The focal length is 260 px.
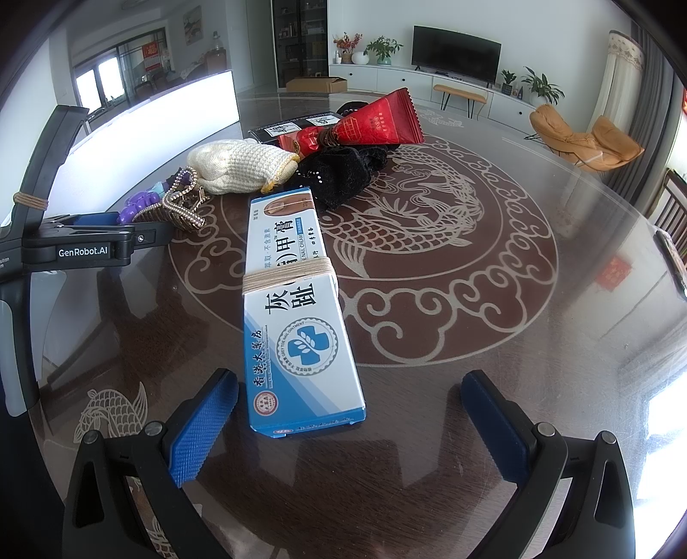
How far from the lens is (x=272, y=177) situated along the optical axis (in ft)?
0.565

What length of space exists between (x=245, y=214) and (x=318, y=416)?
16.5 cm

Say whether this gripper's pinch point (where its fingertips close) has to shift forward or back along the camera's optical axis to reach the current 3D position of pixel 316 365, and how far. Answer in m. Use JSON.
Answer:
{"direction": "back", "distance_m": 0.037}

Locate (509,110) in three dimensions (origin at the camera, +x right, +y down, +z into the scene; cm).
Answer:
(152.5, -175.5, 169.9)

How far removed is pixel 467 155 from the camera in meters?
0.267

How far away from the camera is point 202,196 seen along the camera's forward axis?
7.44 inches

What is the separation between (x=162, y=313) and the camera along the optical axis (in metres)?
0.136

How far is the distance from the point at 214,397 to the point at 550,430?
0.122 m

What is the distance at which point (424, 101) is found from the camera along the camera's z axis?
207.0 cm

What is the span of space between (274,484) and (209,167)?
0.219m

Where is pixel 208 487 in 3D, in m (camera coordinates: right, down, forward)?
(-0.063, 0.086, 0.083)

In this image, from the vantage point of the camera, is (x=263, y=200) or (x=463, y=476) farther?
(x=263, y=200)

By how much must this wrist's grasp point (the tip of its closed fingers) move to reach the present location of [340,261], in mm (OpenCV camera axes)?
(-6, -57, 30)

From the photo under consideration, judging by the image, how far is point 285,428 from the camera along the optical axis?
8.2cm

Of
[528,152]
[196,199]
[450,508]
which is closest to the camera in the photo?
[450,508]

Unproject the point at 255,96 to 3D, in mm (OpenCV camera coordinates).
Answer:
(-248, -534, 527)

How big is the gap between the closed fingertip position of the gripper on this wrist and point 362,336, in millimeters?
17

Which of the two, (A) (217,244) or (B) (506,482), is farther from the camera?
(A) (217,244)

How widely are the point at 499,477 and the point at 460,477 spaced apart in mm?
21

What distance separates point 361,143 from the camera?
17.6cm

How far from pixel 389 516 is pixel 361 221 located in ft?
0.578

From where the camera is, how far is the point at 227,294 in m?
0.145

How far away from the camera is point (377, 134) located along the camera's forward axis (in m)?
0.166

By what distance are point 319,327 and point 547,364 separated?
12.9 cm

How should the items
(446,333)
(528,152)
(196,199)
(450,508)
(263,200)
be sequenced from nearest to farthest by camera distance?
(450,508)
(446,333)
(263,200)
(196,199)
(528,152)

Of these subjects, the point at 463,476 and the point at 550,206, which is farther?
the point at 550,206

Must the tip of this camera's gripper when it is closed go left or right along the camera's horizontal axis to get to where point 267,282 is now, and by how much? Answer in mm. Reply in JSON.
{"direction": "left", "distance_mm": 38}
